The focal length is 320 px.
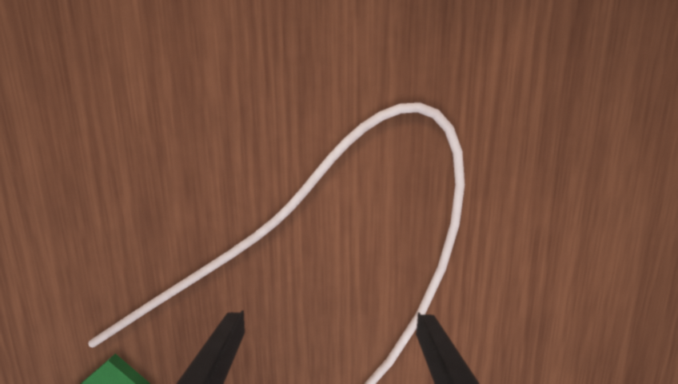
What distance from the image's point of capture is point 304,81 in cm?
17.3

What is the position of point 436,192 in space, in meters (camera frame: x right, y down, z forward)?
(0.057, 0.000, 0.186)

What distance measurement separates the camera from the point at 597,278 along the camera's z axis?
0.198m

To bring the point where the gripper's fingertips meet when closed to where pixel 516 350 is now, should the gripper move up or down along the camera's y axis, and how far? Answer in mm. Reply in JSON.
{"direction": "down", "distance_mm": 61}

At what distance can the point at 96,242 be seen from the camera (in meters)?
0.192

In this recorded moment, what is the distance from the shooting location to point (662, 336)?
207 mm

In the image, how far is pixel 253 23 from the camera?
0.167m

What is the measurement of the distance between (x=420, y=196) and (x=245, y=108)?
0.111m

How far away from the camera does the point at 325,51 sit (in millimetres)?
170

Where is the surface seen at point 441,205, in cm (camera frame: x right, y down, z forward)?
(6.1, 0.8, 18.8)

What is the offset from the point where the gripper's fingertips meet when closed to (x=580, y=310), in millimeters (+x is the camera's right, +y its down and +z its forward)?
(156, 32, 98)

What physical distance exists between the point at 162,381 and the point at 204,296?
0.071 m

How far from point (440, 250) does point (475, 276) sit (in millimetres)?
29

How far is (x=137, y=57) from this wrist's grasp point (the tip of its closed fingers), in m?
0.169

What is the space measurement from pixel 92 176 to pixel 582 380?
0.336 meters

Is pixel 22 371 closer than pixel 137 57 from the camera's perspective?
No

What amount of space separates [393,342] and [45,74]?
0.838 ft

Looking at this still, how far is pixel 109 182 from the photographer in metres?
0.184

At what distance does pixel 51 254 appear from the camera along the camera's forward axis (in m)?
0.194

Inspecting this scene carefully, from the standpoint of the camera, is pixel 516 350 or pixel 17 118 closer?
pixel 17 118

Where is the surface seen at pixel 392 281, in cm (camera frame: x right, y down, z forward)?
(3.4, 5.6, 19.8)

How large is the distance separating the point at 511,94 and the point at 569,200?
0.073 meters

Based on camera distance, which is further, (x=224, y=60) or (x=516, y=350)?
(x=516, y=350)

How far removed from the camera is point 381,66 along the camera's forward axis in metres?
0.171

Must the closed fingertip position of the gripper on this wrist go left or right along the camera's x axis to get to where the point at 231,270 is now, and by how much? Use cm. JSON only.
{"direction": "left", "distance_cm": 6.4}
